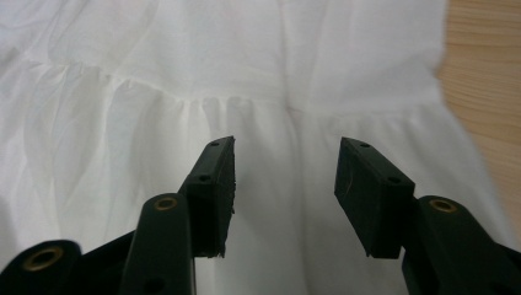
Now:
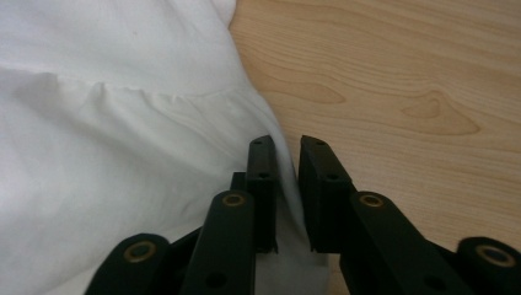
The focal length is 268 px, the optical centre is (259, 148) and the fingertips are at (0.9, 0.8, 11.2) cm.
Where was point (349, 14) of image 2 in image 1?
out of view
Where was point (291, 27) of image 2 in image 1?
[478, 69]
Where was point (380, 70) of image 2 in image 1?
out of view
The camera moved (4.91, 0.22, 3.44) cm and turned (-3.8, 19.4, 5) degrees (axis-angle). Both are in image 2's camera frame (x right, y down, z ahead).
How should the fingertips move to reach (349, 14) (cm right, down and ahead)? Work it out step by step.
Match in image 1: out of view, so can't triangulate
Depth: about 15.4 cm
Right of the camera = (x - centre x) * depth / focal length = (349 - 259) * 15.4 / 268 = 5.2 cm
Down from the camera = (y - centre y) * depth / focal length = (14 - 148) * 15.4 / 268 = -7.7 cm
From the fingertips = (right, down, depth) - fingertips = (5.2, -7.7, 15.4) - (0.9, 0.8, 11.2) = (4.3, -8.5, 4.2) cm
Between the fingers? no
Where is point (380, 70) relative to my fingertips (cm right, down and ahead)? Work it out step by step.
Match in image 1: out of view, so can't triangulate
Depth: about 13.9 cm
Right of the camera = (x - centre x) * depth / focal length = (380 - 259) * 13.9 / 268 = 6.3 cm
Down from the camera = (y - centre y) * depth / focal length = (70 - 148) * 13.9 / 268 = -4.0 cm
From the fingertips = (right, down, depth) - fingertips = (6.3, -4.0, 13.9) - (0.9, 0.8, 11.2) = (5.4, -4.8, 2.7) cm
Between the fingers? no
